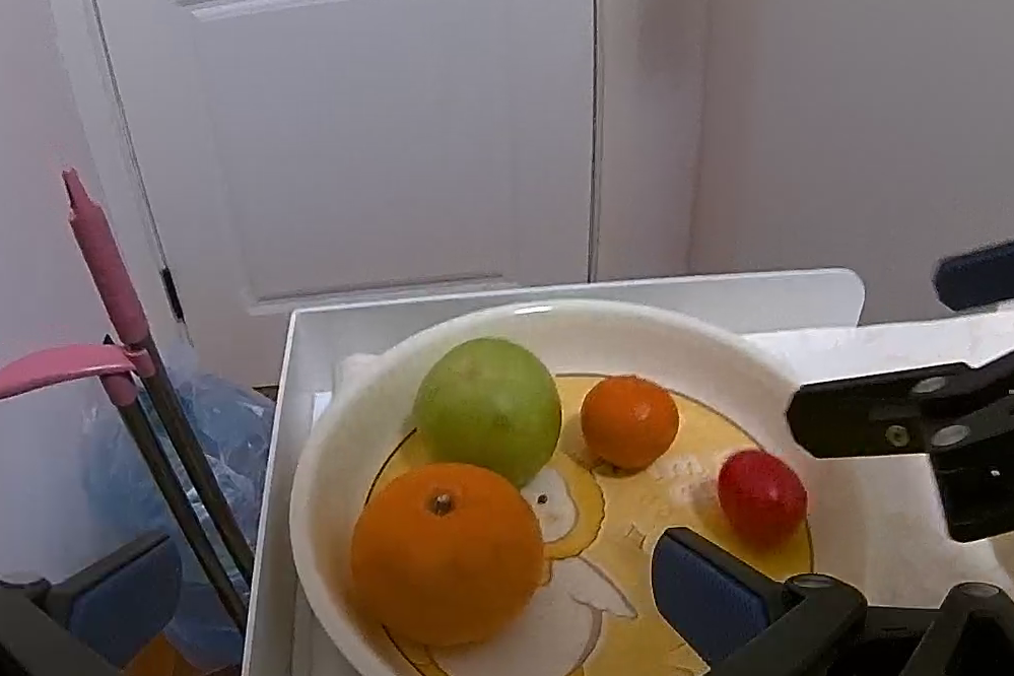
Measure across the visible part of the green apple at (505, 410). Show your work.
True size ≈ 5.2 cm
Opposite edges: (421, 381), (561, 430)
Size in the image = √((561 − 421)² + (430 − 381)²) = 148 px
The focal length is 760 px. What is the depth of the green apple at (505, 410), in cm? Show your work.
Depth = focal length × true size / size in the image = 760 × 5.2 / 148 = 26.7 cm
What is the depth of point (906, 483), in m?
0.263
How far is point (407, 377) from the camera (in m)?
0.295
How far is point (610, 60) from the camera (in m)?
1.091
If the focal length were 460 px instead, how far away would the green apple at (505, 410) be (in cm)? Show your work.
Depth = focal length × true size / size in the image = 460 × 5.2 / 148 = 16.2 cm
